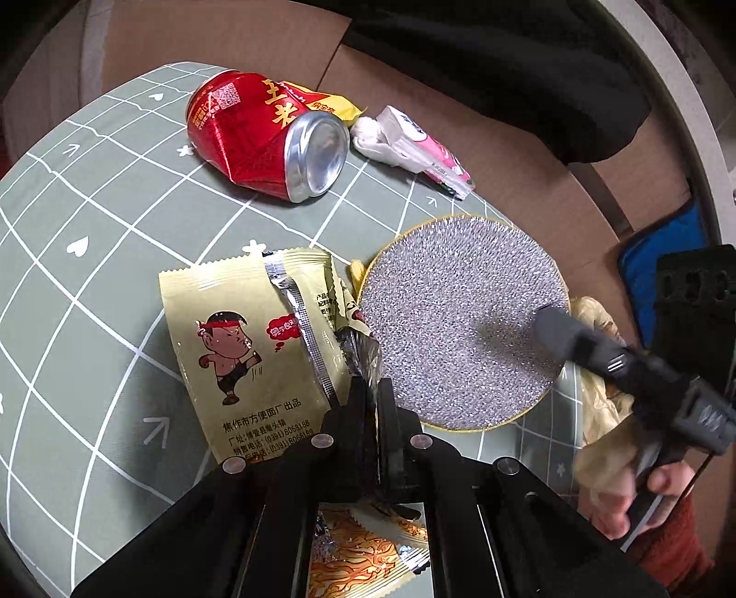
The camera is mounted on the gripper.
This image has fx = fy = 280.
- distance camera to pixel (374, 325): 13.1 centimeters.
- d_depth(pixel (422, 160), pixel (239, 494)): 15.6 centimeters.
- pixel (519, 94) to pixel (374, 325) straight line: 26.4 centimeters.
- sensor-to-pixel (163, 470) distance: 7.6 centimeters.
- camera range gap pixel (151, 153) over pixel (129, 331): 3.5 centimeters.
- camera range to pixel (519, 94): 18.3 centimeters.
